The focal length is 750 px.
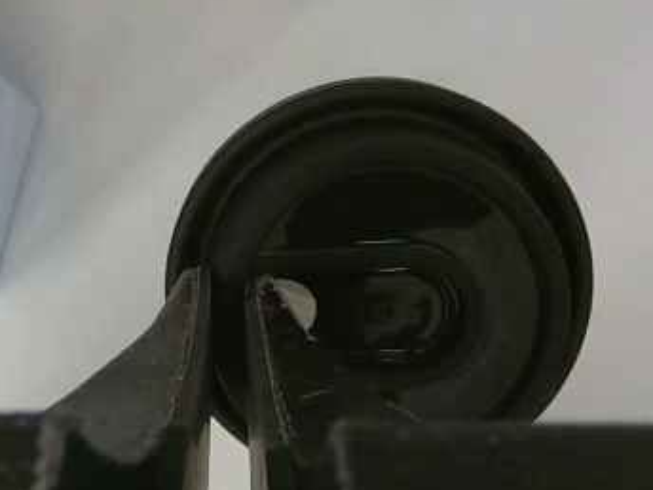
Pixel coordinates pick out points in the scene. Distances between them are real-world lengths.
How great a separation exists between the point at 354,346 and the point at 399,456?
0.421 ft

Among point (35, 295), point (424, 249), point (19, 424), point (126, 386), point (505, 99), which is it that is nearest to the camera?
point (19, 424)

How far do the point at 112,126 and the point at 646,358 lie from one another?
1.063ft

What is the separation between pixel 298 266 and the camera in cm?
15.1

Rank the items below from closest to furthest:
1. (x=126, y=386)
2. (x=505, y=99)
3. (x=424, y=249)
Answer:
(x=126, y=386)
(x=424, y=249)
(x=505, y=99)

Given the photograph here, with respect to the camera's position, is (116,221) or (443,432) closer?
(443,432)

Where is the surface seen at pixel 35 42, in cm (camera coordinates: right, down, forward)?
(-16.4, -11.4, 39.7)

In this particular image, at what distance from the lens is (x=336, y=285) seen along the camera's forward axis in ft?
0.518

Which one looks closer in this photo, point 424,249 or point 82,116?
point 424,249

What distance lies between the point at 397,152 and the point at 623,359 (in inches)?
13.12

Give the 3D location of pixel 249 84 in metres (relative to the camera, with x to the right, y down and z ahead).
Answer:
(-0.043, -0.090, 0.412)

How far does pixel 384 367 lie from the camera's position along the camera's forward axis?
0.526 feet

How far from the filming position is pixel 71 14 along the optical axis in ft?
1.312

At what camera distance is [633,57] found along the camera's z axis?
44.1 centimetres

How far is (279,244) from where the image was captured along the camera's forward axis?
0.153 m

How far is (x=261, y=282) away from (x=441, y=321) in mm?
47

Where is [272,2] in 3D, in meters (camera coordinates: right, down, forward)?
(-0.031, -0.137, 0.414)

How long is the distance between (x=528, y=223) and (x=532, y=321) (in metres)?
0.021

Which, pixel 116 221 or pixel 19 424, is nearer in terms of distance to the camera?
pixel 19 424

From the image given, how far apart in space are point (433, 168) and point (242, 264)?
0.141 ft

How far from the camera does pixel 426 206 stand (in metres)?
0.154

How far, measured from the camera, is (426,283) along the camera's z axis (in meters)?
0.160

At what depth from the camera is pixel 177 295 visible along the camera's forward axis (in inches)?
4.88
